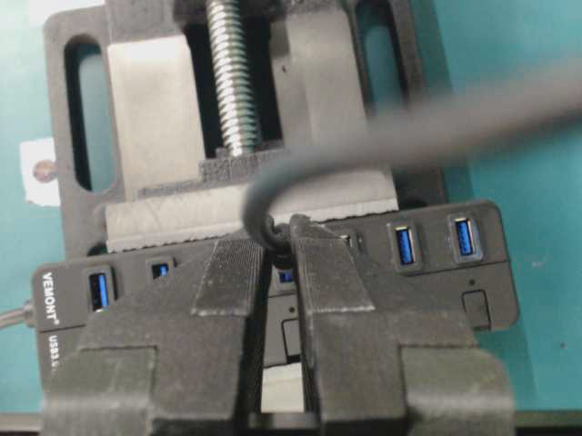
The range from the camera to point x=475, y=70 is 26.8 cm.
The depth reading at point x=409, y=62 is 25.9 cm.
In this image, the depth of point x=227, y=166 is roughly 21.1 cm.
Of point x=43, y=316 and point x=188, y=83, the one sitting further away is point x=188, y=83.
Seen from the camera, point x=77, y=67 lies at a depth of 26.8 cm.
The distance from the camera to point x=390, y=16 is 26.7 cm.
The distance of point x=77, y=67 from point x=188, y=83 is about 6.7 cm.
